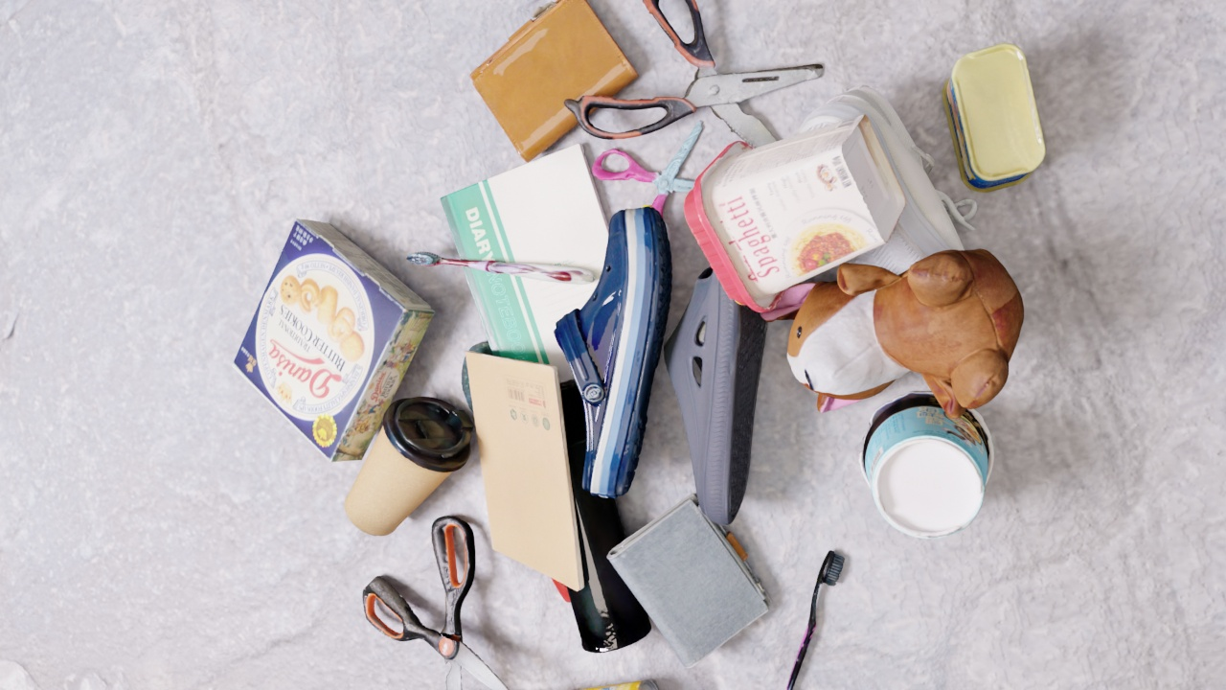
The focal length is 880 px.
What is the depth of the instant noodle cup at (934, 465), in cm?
70.1
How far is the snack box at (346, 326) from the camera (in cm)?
88.4
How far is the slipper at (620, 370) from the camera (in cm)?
76.6
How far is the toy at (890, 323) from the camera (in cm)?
66.8
